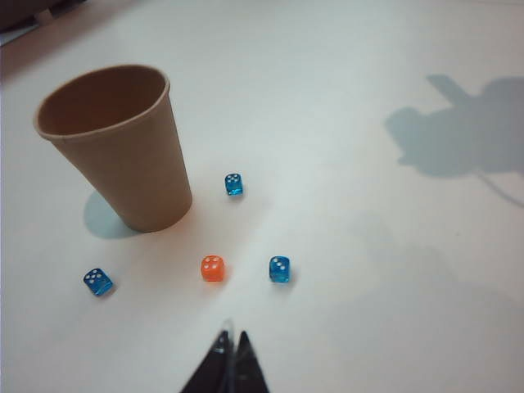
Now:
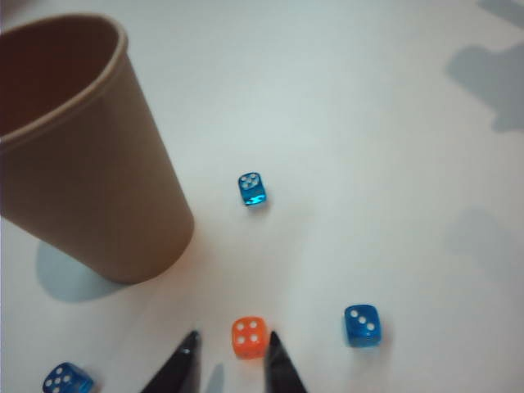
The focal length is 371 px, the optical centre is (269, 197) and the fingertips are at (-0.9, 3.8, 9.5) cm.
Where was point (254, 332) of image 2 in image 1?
[215, 263]
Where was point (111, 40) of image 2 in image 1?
[161, 85]
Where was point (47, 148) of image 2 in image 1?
[119, 139]
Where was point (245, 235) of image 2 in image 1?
[224, 212]
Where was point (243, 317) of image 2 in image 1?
[210, 255]
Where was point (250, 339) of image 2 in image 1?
[212, 267]
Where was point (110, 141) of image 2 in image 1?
[151, 140]
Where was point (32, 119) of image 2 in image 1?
[111, 123]
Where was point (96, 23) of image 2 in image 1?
[153, 73]
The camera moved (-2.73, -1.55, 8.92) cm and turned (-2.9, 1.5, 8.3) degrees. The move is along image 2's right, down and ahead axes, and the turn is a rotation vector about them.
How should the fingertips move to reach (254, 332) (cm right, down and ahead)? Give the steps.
In image 1: (215, 263)
Lens distortion: small
Without the rotation = (215, 263) rotated by (2.9, -1.5, -8.3) degrees = (214, 252)
Disparity in y = 252 - 332 = -80 px
Pixels from centre = 252 - 197 = 55 px
Depth = (focal length · move down - pixels from centre · move ahead) / disparity = (371 · (-1.55) - 55 · 8.92) / (-80) = (-575.05 - 490.6) / (-80) = -1065.65 / (-80) = 13.3 cm
Right of the camera = (x - centre x) · depth / focal length = (254 - 269) · 13.3 / 371 = -0.5 cm
Down from the camera = (y - centre y) · depth / focal length = (332 - 197) · 13.3 / 371 = 4.8 cm
Offset = (right, down, depth) - fingertips = (-0.5, 4.8, 13.3) - (-0.9, 3.8, 9.5) = (0.4, 1.0, 3.8) cm
Between the fingers? no
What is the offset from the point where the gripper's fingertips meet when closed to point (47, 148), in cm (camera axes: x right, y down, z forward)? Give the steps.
In image 1: (119, 139)
Lens distortion: small
Without the rotation = (119, 139) rotated by (2.9, -1.5, -8.3) degrees = (98, 142)
Disparity in x = 98 - 47 = 51 px
Pixels from centre = 98 - 269 = -171 px
Depth = (focal length · move right - pixels from centre · move ahead) / disparity = (371 · (-2.73) - (-171) · 8.92) / 51 = (-1012.83 - (-1525.32)) / 51 = 512.49 / 51 = 10.0 cm
Right of the camera = (x - centre x) · depth / focal length = (47 - 269) · 10.0 / 371 = -6.0 cm
Down from the camera = (y - centre y) · depth / focal length = (148 - 197) · 10.0 / 371 = -1.3 cm
Offset = (right, down, depth) - fingertips = (-6.0, -1.3, 10.0) - (-0.9, 3.8, 9.5) = (-5.1, -5.1, 0.5) cm
Between the fingers? no
